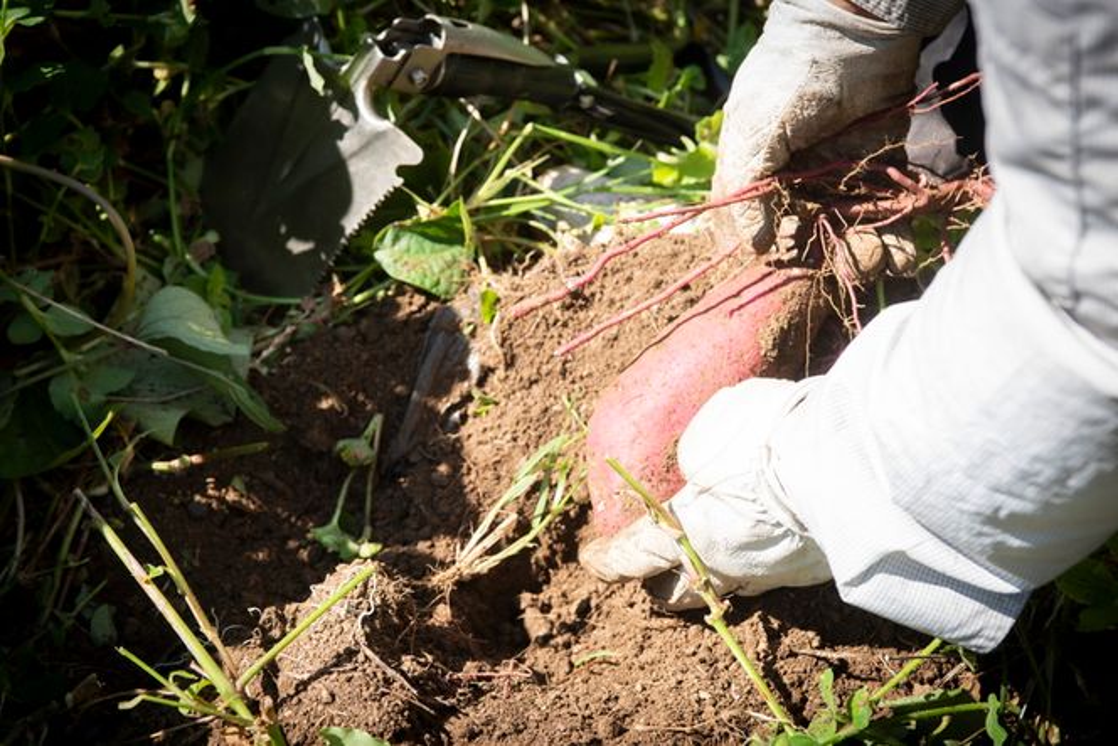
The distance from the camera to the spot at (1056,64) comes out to 65 centimeters.
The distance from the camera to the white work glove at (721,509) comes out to 87 centimeters.
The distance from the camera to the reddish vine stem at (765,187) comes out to 93 centimeters.
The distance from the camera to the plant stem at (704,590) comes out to 88 centimeters.
